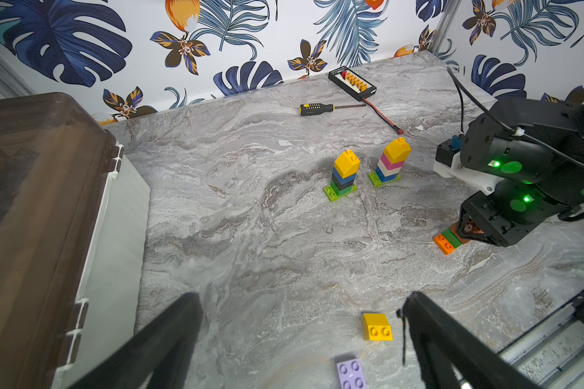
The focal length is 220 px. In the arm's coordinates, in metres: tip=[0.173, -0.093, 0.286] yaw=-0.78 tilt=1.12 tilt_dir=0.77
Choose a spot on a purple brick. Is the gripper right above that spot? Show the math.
Purple brick: at (349, 369)
Going straight down, the gripper lands at: (297, 344)
Error right in the picture ~ 0.067 m
Error up in the picture ~ -0.025 m
Picture right, in the arm's axes = (cos(yaw), sin(yaw)) = (cos(-0.78), sin(-0.78)) = (0.711, -0.703)
Picture up, in the arm's axes = (-sin(yaw), cos(yaw)) = (0.703, 0.711)
Move = error right * picture right + error up * picture up = 0.067 * (0.711, -0.703) + (-0.025) * (0.703, 0.711) = (0.030, -0.065) m
Target = tip + move = (0.173, -0.093) + (0.030, -0.065) = (0.203, -0.158) m
Length of the move = sqrt(0.030**2 + (-0.065)**2) = 0.072 m
Lined up (within 0.02 m)? 0.072 >= 0.02, so no
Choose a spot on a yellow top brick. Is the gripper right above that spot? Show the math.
Yellow top brick: at (346, 163)
Going straight down, the gripper lands at: (297, 344)
Error right in the picture ~ 0.083 m
Error up in the picture ~ 0.246 m
Picture right, in the arm's axes = (cos(yaw), sin(yaw)) = (cos(-0.78), sin(-0.78)) = (0.711, -0.703)
Picture up, in the arm's axes = (-sin(yaw), cos(yaw)) = (0.703, 0.711)
Move = error right * picture right + error up * picture up = 0.083 * (0.711, -0.703) + 0.246 * (0.703, 0.711) = (0.232, 0.117) m
Target = tip + move = (0.173, -0.093) + (0.232, 0.117) = (0.405, 0.024) m
Length of the move = sqrt(0.232**2 + 0.117**2) = 0.260 m
Lined up (within 0.02 m)? 0.260 >= 0.02, so no
